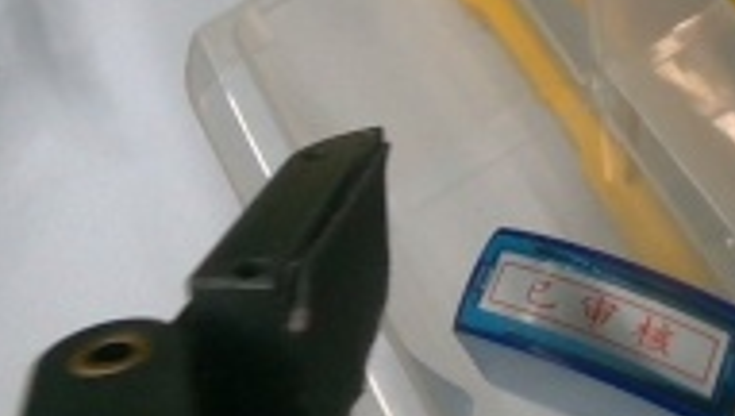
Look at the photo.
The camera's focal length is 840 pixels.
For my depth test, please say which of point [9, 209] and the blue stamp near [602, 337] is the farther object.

point [9, 209]

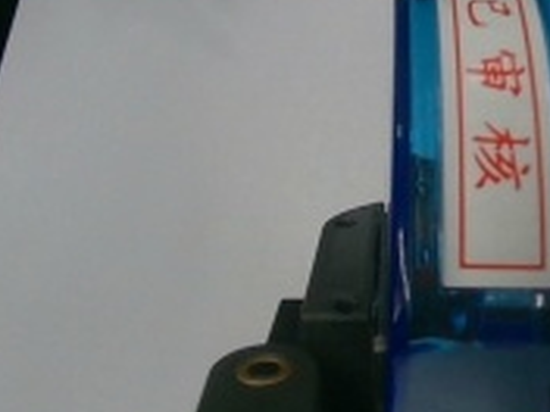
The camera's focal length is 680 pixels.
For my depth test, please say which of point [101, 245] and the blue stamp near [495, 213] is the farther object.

point [101, 245]

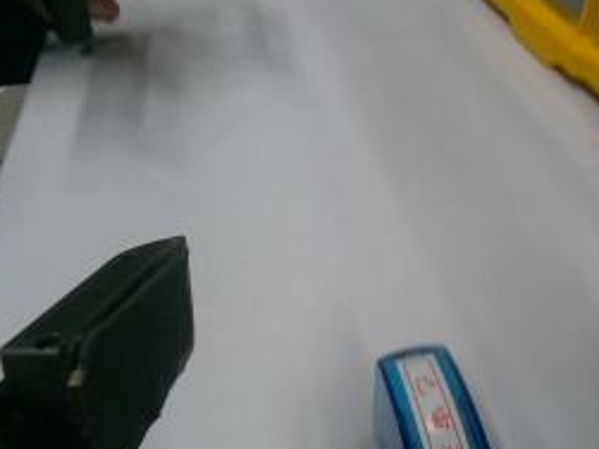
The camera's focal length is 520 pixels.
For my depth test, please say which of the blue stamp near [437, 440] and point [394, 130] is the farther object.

point [394, 130]

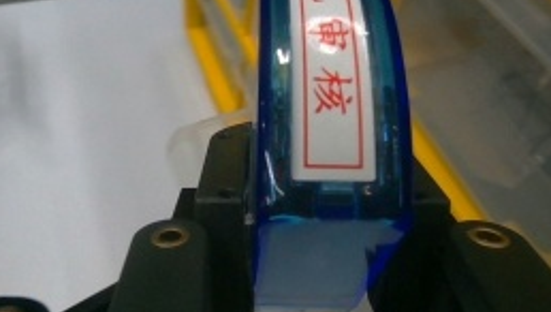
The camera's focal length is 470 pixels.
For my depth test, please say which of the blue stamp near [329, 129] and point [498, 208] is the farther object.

point [498, 208]

